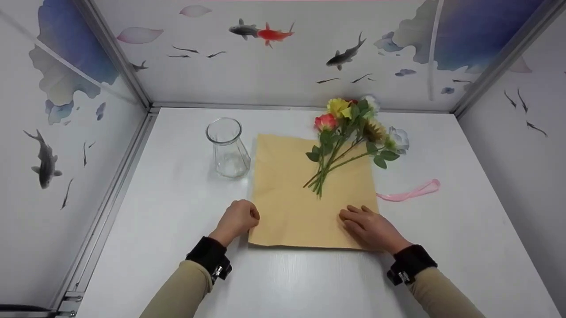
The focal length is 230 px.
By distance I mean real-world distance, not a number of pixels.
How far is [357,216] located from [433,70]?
1.883ft

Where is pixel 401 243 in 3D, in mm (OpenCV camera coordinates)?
(270, 188, 517)

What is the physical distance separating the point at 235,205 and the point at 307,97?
1.698 feet

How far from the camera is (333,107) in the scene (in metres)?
0.811

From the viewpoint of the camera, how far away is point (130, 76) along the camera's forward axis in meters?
0.816

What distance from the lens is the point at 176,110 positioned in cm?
89.1

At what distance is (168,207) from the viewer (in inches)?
25.69

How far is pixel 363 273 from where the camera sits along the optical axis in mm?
583

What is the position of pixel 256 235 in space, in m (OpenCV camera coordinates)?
(-0.056, 0.196, 0.601)

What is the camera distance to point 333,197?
2.269ft

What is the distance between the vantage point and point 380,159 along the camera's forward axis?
2.514ft

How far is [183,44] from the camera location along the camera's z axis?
73.4 cm

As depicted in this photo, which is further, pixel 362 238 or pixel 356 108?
pixel 356 108

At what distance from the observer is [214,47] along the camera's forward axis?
74.6 cm

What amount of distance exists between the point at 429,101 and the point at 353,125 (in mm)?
353

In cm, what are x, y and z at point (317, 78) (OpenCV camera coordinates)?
(13.5, -28.2, 82.3)

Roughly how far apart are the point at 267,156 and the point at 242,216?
10.21 inches

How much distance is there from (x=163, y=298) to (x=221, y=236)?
137 mm

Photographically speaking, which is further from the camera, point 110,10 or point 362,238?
point 110,10

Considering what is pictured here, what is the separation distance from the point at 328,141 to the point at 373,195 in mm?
219
